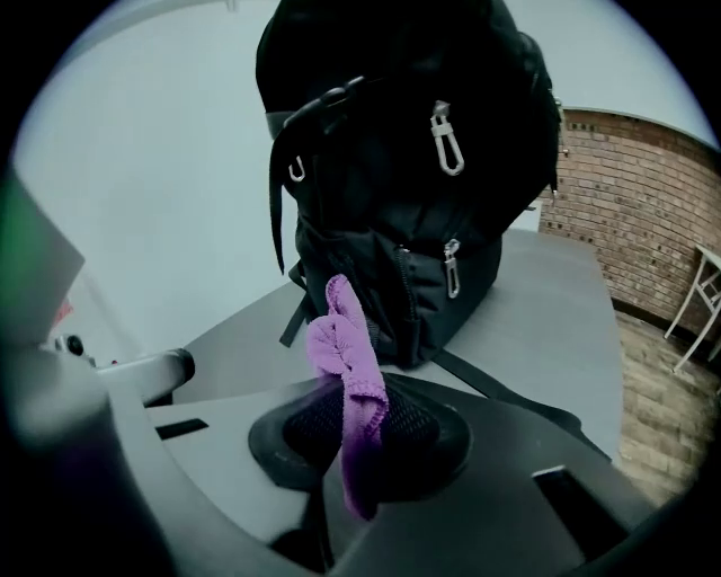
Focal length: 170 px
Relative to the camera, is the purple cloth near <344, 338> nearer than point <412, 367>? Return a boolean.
true

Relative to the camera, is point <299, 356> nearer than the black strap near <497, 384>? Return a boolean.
false

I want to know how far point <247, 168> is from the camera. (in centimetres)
39.6 centimetres.

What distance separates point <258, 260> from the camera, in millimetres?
Its depth is about 500 millimetres.

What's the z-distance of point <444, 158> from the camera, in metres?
I'd say 0.086 metres.

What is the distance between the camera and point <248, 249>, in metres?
Roughly 0.472 metres.

